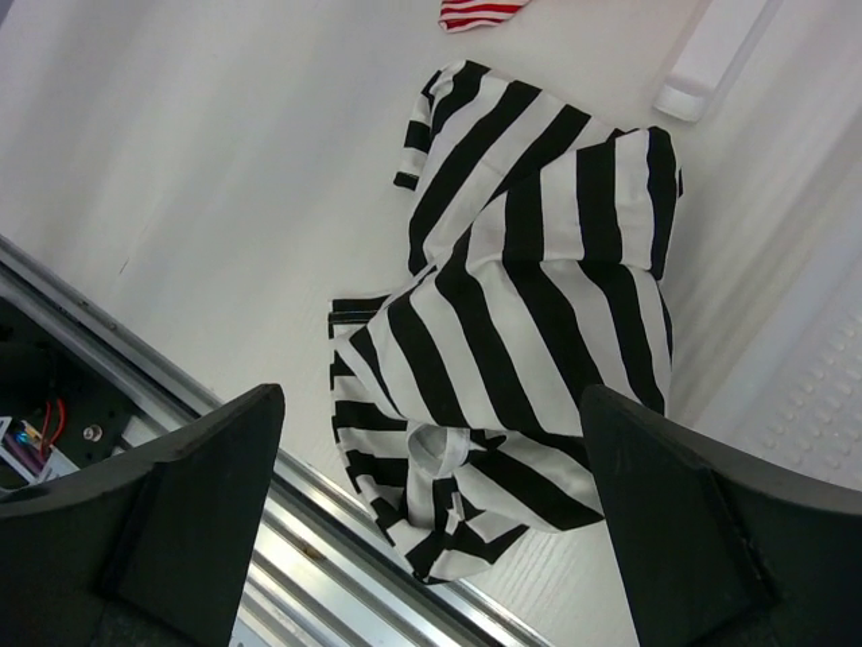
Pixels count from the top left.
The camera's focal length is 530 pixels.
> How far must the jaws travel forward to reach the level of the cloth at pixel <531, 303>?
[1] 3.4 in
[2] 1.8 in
1
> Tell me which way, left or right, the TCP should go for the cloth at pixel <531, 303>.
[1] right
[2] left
1
